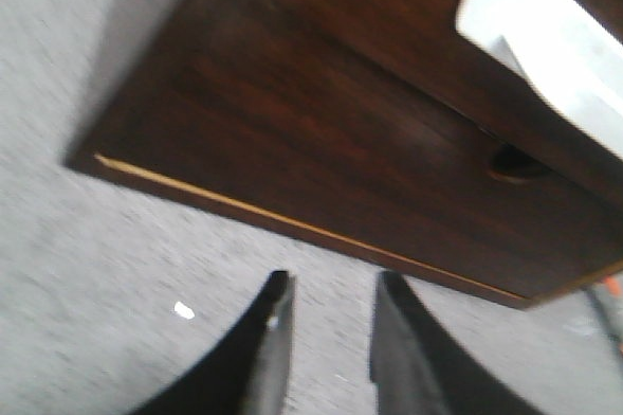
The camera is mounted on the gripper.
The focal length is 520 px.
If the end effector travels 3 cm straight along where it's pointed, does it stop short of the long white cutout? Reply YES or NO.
YES
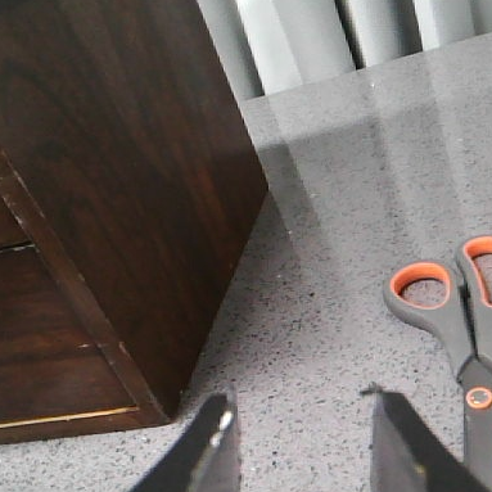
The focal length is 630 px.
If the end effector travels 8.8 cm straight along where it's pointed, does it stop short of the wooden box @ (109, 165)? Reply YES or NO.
YES
